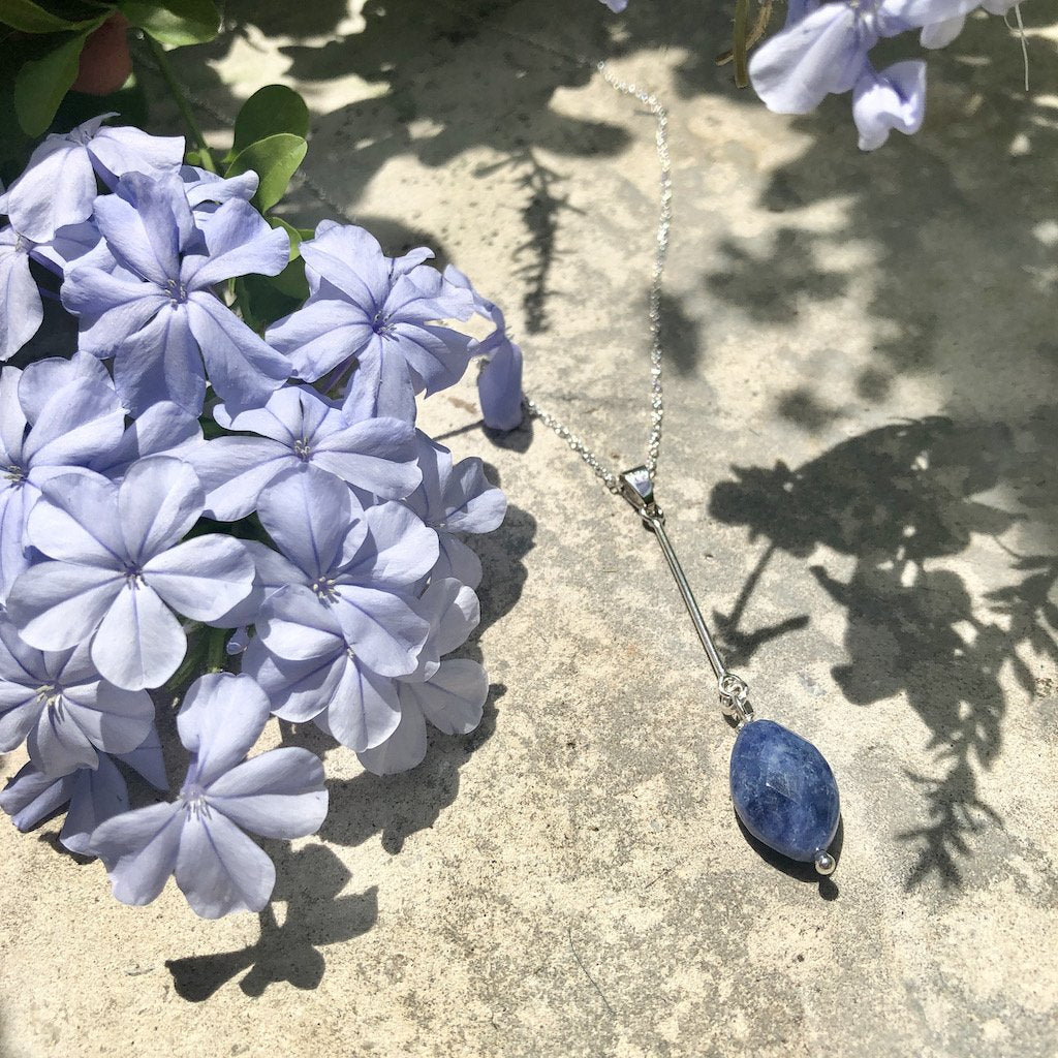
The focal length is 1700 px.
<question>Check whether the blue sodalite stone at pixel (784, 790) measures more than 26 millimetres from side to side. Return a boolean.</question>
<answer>false</answer>
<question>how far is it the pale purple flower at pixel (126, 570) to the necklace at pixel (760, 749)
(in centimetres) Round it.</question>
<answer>about 8 centimetres</answer>
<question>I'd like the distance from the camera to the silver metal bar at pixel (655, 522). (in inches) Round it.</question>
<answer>about 9 inches</answer>
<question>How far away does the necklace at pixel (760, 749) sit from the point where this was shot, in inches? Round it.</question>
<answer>about 8 inches</answer>
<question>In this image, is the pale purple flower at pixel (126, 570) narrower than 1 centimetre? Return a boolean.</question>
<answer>false</answer>
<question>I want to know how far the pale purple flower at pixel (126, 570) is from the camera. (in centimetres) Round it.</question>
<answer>about 18 centimetres</answer>
